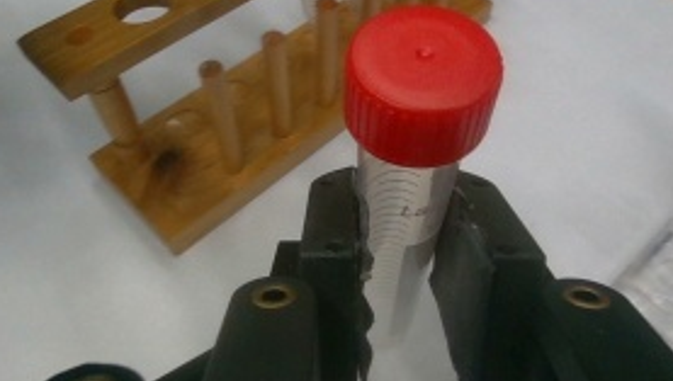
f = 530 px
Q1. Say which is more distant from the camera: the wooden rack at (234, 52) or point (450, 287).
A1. The wooden rack at (234, 52)

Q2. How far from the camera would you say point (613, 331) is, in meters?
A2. About 0.064 m

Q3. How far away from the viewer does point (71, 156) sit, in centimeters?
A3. About 27.3 cm

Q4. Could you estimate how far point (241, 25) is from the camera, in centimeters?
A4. About 33.6 cm

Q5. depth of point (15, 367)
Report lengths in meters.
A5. About 0.208 m

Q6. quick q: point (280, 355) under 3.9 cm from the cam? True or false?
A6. False

